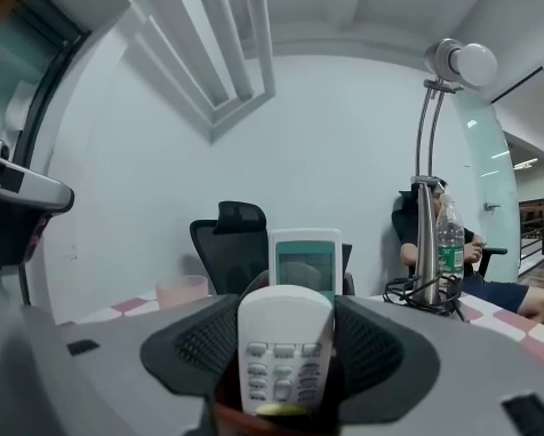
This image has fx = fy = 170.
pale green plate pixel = Pale green plate not visible
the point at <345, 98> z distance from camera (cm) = 118.0
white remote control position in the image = <282, 367>
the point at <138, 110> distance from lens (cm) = 59.5
